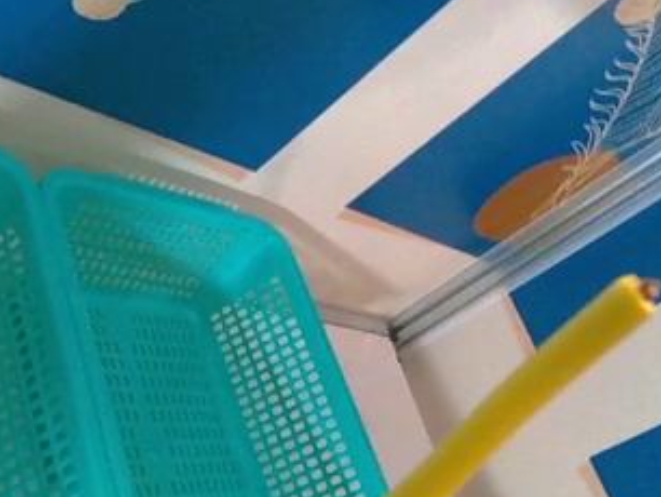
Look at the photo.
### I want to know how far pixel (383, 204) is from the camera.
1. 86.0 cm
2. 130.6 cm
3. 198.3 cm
1.

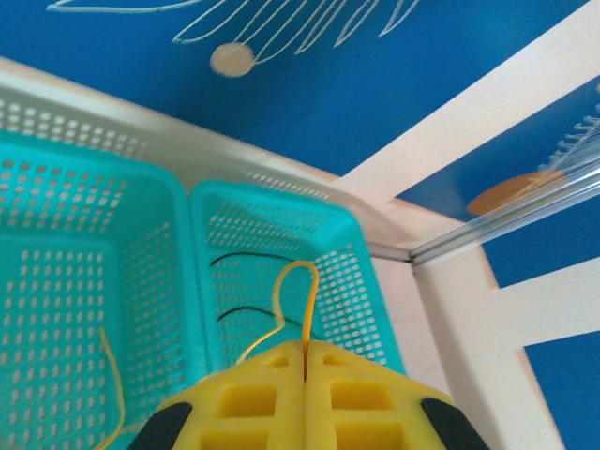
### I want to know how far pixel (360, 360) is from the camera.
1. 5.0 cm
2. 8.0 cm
2.

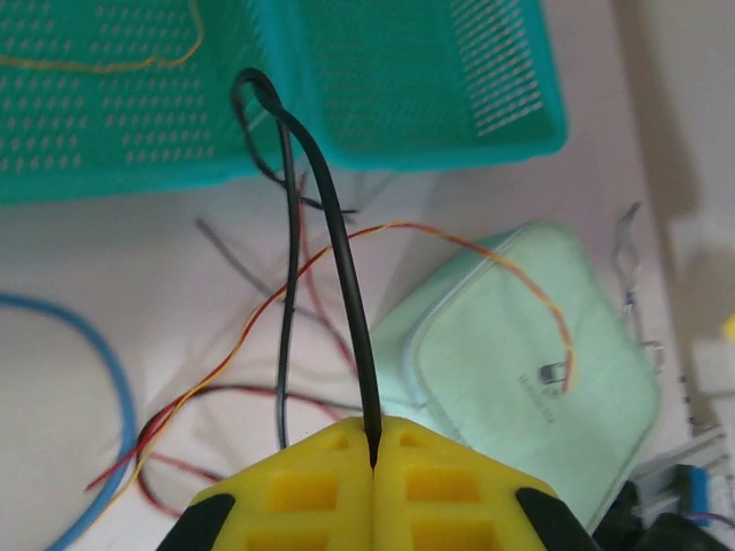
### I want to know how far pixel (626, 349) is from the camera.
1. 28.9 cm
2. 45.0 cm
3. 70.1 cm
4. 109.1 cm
2.

